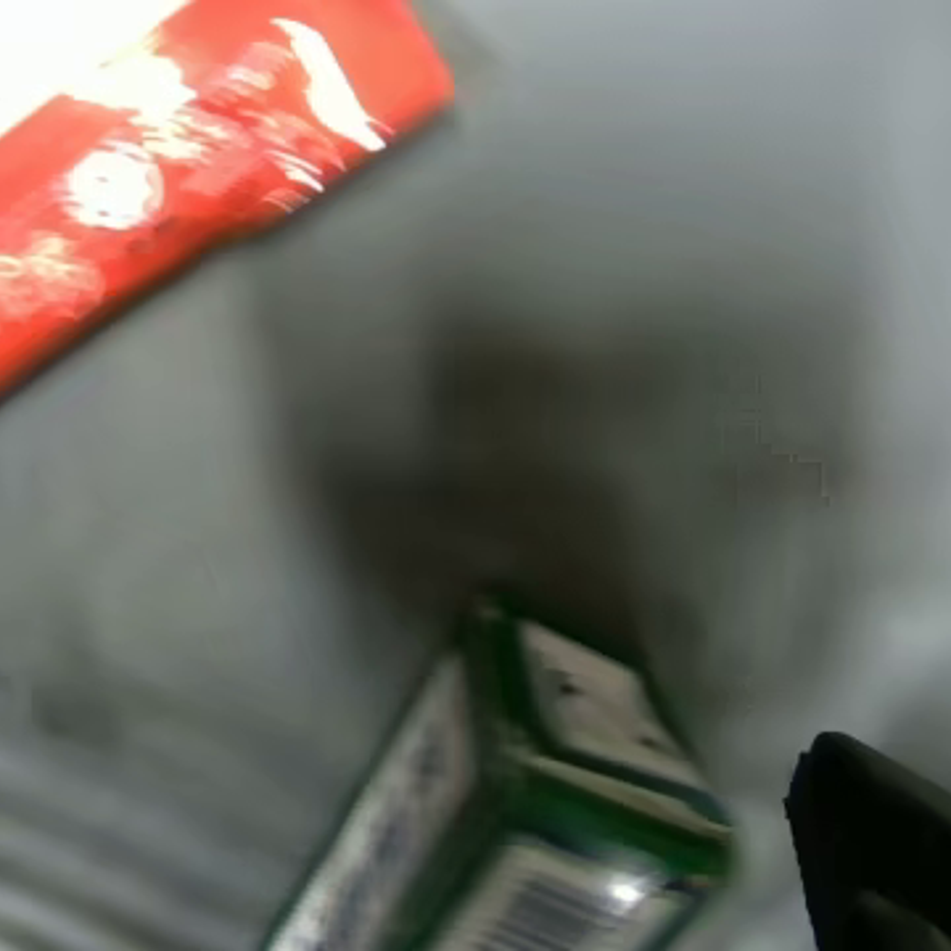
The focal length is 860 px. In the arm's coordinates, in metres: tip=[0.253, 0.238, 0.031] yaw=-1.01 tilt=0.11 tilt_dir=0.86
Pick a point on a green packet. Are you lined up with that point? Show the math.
Green packet: pixel (532, 833)
Where the gripper would land: (369, 699)
Offset right in the picture ~ 0.016 m
Offset up in the picture ~ 0.009 m, ignoring height (the point only appears below the landing spot because of the viewpoint)
Picture right, in the arm's axes = (cos(yaw), sin(yaw)) = (cos(-1.01), sin(-1.01)) = (0.532, -0.847)
Picture up, in the arm's axes = (-sin(yaw), cos(yaw)) = (0.847, 0.532)
Move = offset right * picture right + offset up * picture up = 0.016 * (0.532, -0.847) + 0.009 * (0.847, 0.532) = (0.016, -0.009) m
New position = tip + move = (0.253, 0.238) + (0.016, -0.009) = (0.269, 0.229) m
Distance to move = sqrt(0.016**2 + (-0.009)**2) = 0.018 m
Lined up (within 0.02 m)? 0.018 < 0.02, so yes
